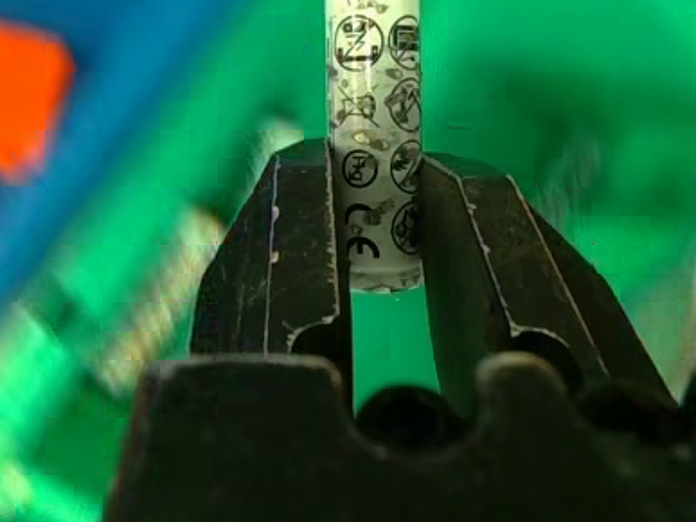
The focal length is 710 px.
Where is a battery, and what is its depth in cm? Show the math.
Location: (374, 125)
Opposite edges: (327, 124), (419, 123)
Apparent size = √((419 − 327)² + (124 − 123)²) = 92 px
True size ≈ 1.3 cm
Distance = focal length × true size ÷ apparent size = 710 × 1.3 ÷ 92 = 10.0 cm
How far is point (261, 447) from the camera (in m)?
0.053
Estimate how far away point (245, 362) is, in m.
0.060
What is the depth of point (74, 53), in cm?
17.1
